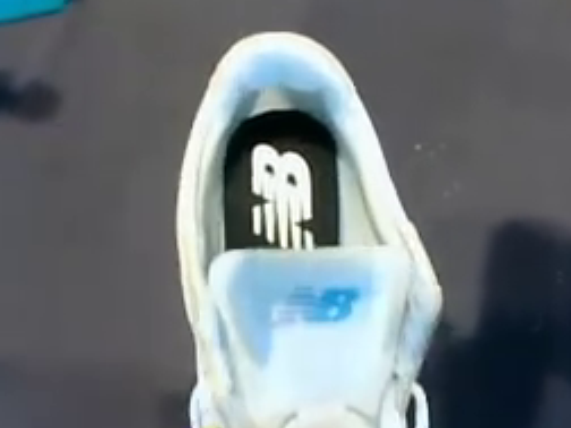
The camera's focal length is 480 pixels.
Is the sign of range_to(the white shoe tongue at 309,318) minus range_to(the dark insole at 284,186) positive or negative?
negative

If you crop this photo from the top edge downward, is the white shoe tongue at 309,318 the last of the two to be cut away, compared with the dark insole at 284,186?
yes

